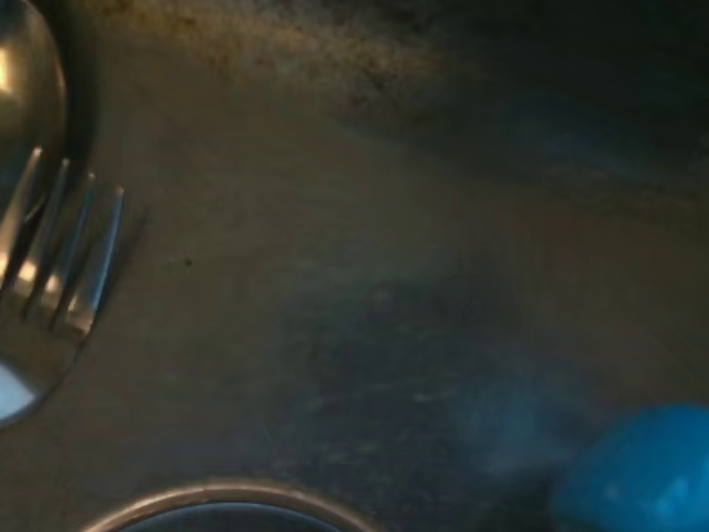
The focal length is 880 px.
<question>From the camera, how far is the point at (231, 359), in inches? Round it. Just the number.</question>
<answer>8</answer>
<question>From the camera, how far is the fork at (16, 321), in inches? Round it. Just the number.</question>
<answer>7</answer>
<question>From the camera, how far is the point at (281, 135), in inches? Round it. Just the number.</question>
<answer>8</answer>
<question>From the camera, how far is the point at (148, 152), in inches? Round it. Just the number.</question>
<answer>8</answer>
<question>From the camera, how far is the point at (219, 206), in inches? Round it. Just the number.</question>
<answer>8</answer>
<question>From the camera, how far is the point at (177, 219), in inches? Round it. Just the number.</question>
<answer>8</answer>
